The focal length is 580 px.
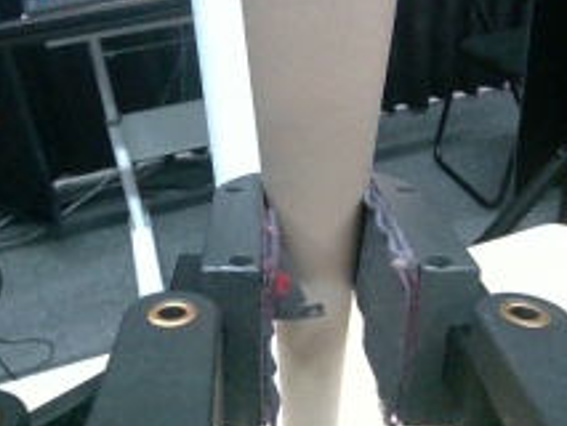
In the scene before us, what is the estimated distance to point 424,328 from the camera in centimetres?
7.9

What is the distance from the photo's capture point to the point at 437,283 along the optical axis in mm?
76

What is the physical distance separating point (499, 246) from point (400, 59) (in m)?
1.716

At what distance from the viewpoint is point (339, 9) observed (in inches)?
2.79

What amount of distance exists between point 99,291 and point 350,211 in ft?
4.832

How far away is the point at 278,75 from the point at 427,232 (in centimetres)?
3.1

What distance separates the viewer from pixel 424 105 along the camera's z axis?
2.314 metres

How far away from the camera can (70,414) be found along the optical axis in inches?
2.66

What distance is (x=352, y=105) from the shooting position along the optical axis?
0.263 ft

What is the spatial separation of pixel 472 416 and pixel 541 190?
137.6 cm

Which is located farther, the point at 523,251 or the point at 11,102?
the point at 11,102

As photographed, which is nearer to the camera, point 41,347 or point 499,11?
point 41,347

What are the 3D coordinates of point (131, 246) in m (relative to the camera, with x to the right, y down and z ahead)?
(-0.432, 0.094, 1.630)

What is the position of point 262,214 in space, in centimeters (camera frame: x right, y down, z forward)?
(-0.3, 0.0, 9.2)

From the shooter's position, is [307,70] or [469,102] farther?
[469,102]

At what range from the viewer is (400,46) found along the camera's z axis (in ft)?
7.078

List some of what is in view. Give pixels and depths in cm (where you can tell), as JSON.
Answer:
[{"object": "white tube", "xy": [211, 17]}, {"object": "smooth post", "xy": [315, 46], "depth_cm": 7.4}]

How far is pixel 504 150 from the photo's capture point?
203.4 cm
